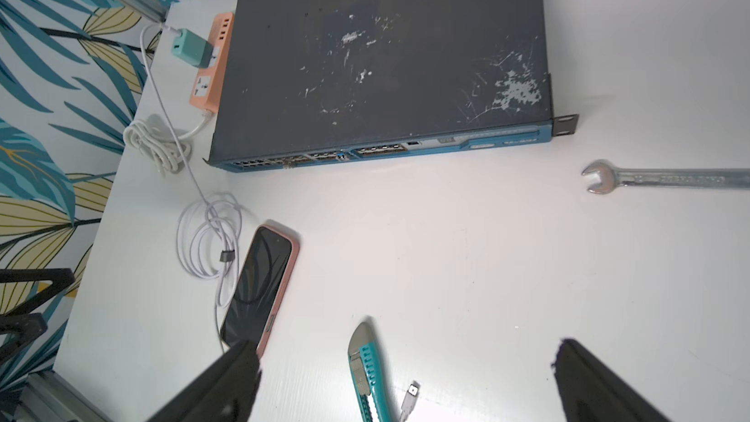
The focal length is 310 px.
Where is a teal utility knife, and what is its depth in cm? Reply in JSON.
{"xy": [365, 367], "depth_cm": 31.2}
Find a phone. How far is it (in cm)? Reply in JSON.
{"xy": [265, 273], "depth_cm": 39.2}
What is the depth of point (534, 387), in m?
0.262
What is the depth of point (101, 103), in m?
0.647
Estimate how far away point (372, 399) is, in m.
0.302
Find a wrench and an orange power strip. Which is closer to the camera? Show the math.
Wrench: at (729, 180), depth ≈ 23.9 cm
Orange power strip: at (210, 76), depth ≈ 50.0 cm
Depths: 23.9 < 50.0
Closer: wrench
